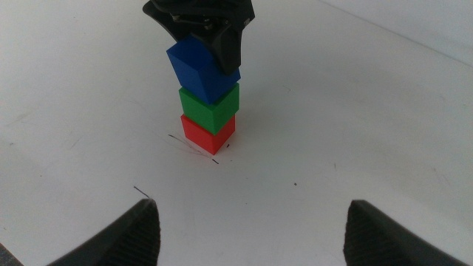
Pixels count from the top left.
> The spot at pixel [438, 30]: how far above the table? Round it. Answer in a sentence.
It's 3 cm up.
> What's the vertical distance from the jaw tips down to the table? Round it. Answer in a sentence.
The tips are 27 cm up.
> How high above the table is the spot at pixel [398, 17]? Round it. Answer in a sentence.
Its height is 3 cm.
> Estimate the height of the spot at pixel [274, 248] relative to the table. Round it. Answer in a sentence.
It's 0 cm up.
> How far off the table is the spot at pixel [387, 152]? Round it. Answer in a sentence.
Its height is 0 cm.
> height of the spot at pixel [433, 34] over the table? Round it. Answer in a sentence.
It's 2 cm up.
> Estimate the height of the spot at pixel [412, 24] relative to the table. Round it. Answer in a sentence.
It's 2 cm up.
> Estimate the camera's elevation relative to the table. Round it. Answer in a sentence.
The camera is at 39 cm.
